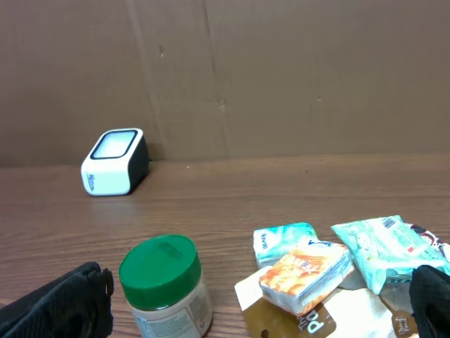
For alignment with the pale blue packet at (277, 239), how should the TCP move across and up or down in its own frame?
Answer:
right: 1.3 cm, down: 15.1 cm
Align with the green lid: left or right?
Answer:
left
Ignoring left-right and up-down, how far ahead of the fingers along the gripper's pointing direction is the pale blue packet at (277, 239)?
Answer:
21.4 cm
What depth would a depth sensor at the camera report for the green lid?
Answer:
25.0 cm
